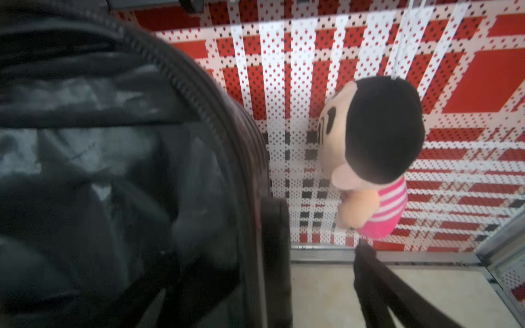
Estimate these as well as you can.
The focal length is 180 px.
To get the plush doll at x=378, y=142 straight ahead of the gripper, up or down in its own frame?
Up.
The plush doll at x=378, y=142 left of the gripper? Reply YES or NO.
NO.
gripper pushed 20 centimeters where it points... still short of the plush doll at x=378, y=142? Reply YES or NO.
NO.
